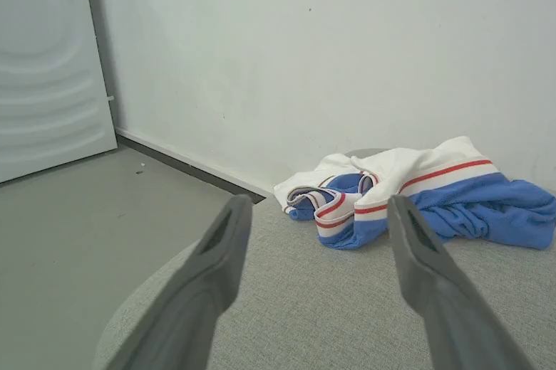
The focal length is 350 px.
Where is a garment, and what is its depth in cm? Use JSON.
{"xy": [477, 205], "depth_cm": 34.1}
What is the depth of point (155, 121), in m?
1.272
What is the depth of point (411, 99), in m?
0.721
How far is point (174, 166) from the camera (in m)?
1.325
